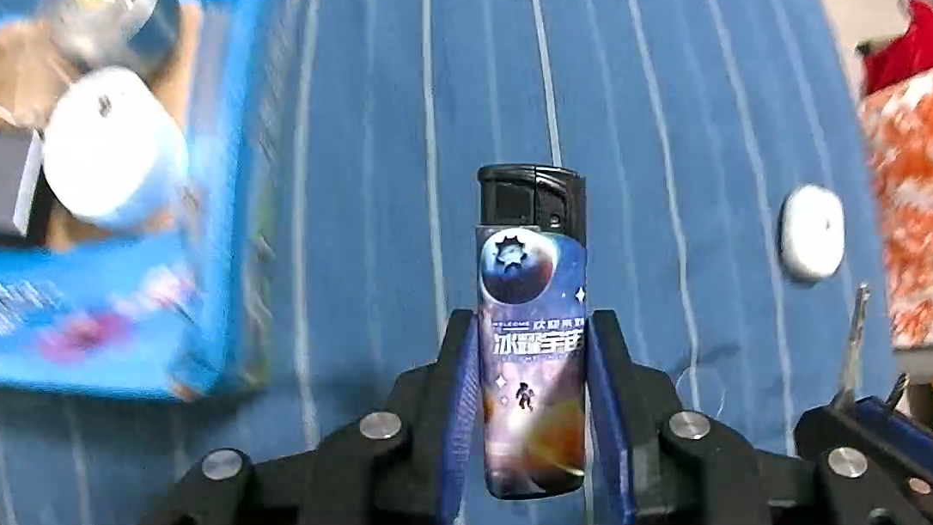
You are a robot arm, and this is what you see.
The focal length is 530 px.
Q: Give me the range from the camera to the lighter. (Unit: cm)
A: 11 cm.
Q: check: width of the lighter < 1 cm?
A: No.
